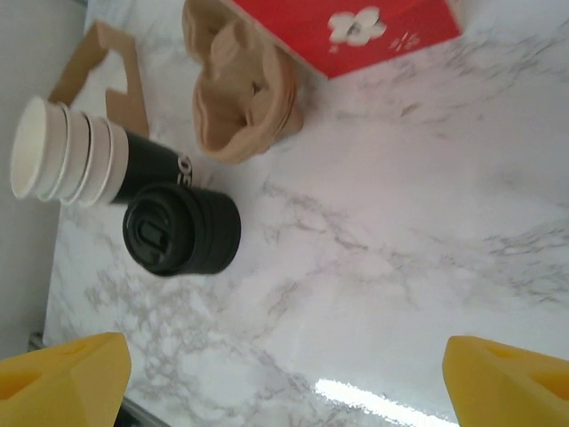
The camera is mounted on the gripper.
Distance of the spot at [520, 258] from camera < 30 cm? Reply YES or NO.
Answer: YES
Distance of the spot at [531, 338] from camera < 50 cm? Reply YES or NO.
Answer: YES
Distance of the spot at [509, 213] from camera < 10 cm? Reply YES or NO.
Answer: NO
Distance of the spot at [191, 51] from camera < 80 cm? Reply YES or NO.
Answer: YES
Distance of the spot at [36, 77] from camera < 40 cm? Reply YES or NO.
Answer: NO
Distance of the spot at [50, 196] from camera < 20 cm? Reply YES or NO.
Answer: NO
